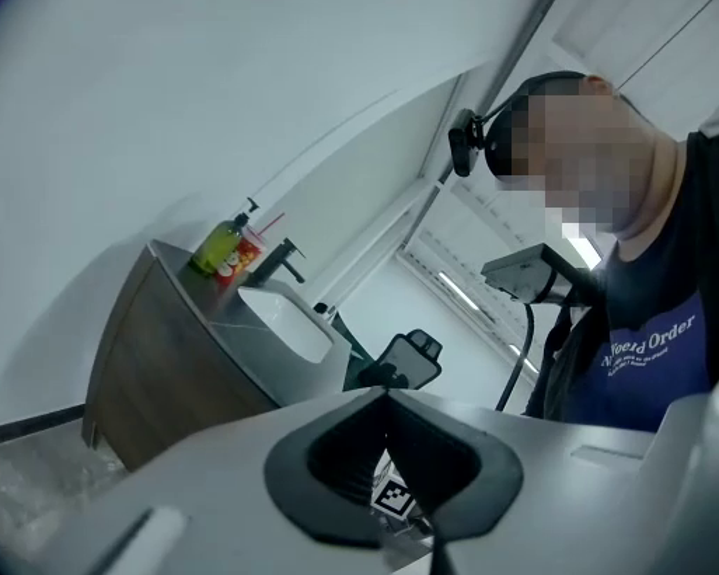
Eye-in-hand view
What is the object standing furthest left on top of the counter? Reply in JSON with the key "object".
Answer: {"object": "green pump bottle"}
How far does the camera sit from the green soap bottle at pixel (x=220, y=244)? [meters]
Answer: 0.40 m
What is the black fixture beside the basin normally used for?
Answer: It is normally used to run water into the basin for washing.
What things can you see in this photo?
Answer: I can see a person in a cap and a dark printed shirt, a washbasin on a wooden cabinet, a black tap, a green pump bottle, a red cup with a straw, and a black gripper.
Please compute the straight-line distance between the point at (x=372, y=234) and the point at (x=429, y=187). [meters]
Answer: 0.98 m
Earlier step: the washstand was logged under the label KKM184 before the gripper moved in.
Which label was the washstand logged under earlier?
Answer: The washstand was logged under the label KKM184.
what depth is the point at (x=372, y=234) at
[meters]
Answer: 2.18 m
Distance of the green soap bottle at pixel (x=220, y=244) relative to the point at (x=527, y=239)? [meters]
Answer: 2.84 m
